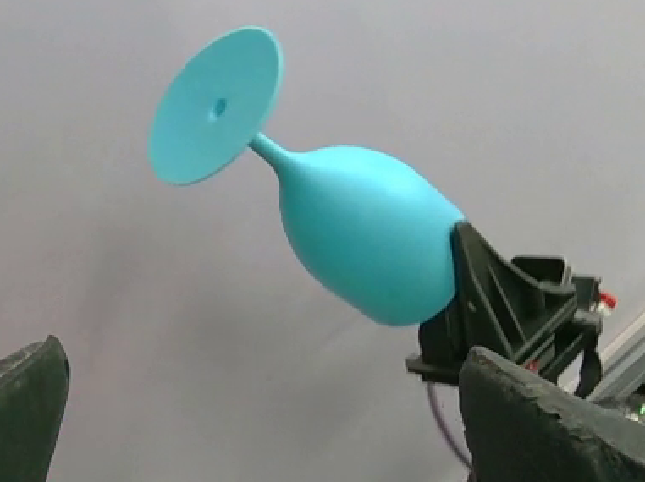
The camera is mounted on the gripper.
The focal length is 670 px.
- How far away from the viewer does the spot at pixel x=412, y=464 sit?
1. 110.3 cm
2. 76.3 cm
- 2
- Which object, the spot at pixel x=620, y=428 or the spot at pixel x=474, y=105, has more distance to the camera?
1. the spot at pixel x=620, y=428
2. the spot at pixel x=474, y=105
- 2
- Could you check which is nearer to the camera, the spot at pixel x=219, y=438 or the spot at pixel x=622, y=63?
1. the spot at pixel x=219, y=438
2. the spot at pixel x=622, y=63
- 2
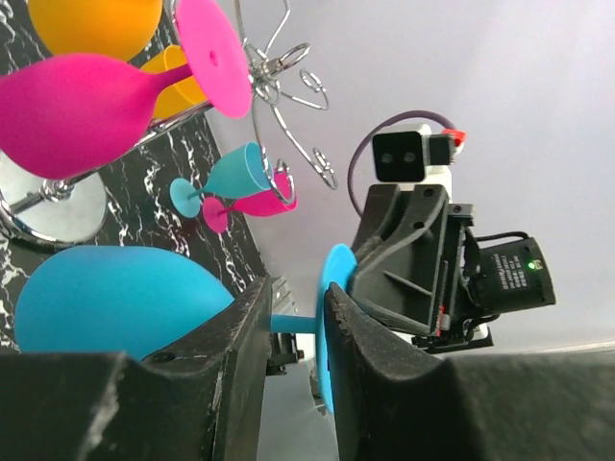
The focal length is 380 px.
- How far away from the viewer does the spot at pixel x=159, y=157 sit?
1. 131.6 cm
2. 65.1 cm
- 2
- Which object, the spot at pixel x=196, y=230 or the spot at pixel x=249, y=232, has more distance to the camera?
1. the spot at pixel x=249, y=232
2. the spot at pixel x=196, y=230
- 1
- Could you check which is nearer to the camera, the spot at pixel x=211, y=271 or the spot at pixel x=424, y=190?
1. the spot at pixel x=211, y=271
2. the spot at pixel x=424, y=190
- 2
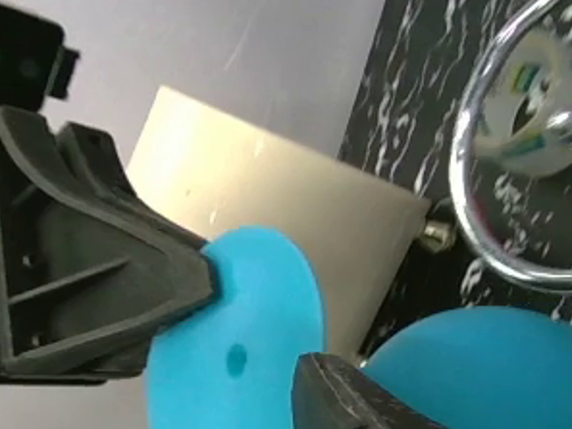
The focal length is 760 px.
- How far away from the viewer does the spot at pixel x=191, y=58 sit?
1. 158.5 cm
2. 78.8 cm
3. 39.1 cm
- 2
- Which object, the spot at pixel x=193, y=31 or the spot at pixel x=168, y=349, has more distance to the camera?
1. the spot at pixel x=193, y=31
2. the spot at pixel x=168, y=349
- 1
- Could you check which is nearer to the camera, the spot at pixel x=114, y=174 or the spot at pixel x=415, y=299?
1. the spot at pixel x=114, y=174
2. the spot at pixel x=415, y=299
- 1
